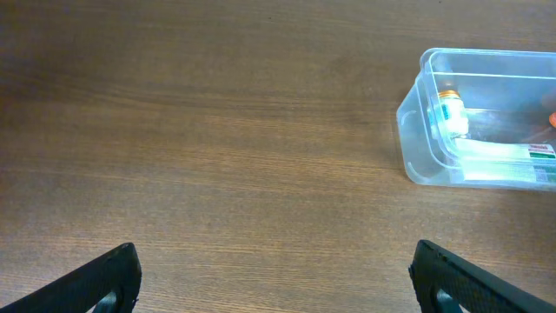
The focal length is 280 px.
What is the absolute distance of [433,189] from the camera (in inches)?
13.36

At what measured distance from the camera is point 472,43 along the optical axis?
1.458 feet

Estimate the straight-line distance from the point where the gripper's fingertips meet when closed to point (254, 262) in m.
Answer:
0.22

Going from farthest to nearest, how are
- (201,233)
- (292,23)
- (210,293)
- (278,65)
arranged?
1. (292,23)
2. (278,65)
3. (201,233)
4. (210,293)

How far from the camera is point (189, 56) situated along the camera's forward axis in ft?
1.33

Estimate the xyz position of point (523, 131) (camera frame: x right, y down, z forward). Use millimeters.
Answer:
(330, -35, 377)

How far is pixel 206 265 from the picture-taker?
0.29 m

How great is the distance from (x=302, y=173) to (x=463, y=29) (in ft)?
1.23

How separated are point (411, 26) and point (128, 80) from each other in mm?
440

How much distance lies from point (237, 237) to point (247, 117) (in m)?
0.15

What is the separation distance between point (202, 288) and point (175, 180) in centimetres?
12.2

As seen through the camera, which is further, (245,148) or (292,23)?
(292,23)

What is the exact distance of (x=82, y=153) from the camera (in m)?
0.34

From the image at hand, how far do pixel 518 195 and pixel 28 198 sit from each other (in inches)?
22.59

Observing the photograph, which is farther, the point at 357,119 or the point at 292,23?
the point at 292,23

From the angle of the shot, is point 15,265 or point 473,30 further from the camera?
point 473,30

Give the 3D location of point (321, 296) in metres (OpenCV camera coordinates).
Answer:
(0.043, 0.141, 0.287)

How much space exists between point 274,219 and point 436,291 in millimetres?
241

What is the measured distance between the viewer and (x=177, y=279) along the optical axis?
0.939ft

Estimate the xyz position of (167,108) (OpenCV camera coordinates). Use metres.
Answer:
(-0.147, -0.065, 0.369)

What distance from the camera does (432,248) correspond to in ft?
0.28

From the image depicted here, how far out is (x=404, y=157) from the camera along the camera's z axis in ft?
1.16

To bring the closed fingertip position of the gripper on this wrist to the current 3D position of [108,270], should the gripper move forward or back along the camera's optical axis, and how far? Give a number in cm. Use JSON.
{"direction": "back", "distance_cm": 1.7}

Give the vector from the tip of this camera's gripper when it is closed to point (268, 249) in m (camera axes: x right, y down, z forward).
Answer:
(-0.011, 0.065, 0.207)

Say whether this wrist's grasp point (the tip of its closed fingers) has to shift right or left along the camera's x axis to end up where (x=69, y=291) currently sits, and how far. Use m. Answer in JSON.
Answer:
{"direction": "left", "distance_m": 0.047}

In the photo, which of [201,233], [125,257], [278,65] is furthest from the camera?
[278,65]

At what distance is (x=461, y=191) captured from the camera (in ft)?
1.11
